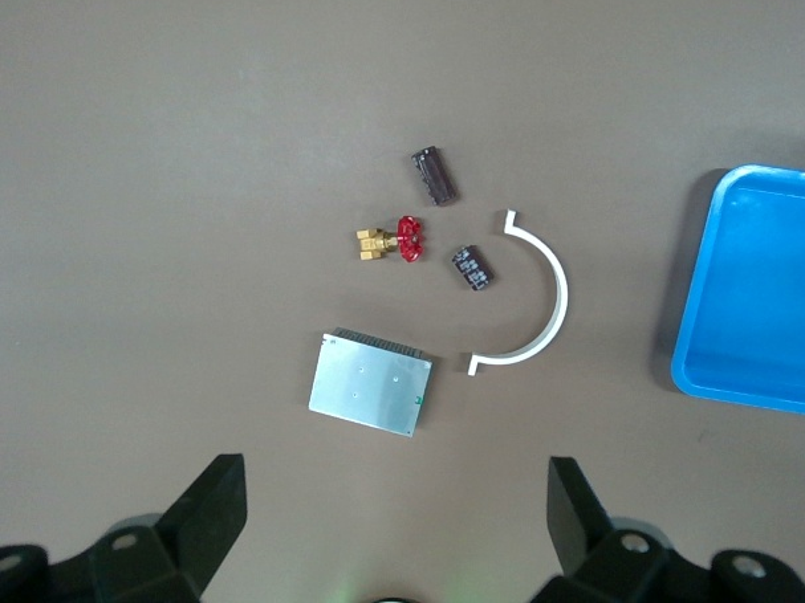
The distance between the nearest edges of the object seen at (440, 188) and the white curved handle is 60 millimeters.
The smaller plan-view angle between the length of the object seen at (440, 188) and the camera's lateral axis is 64 degrees.
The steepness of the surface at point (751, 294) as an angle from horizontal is 0 degrees.
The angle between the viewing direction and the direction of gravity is 13 degrees.
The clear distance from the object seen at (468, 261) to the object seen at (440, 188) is 53 millimeters.
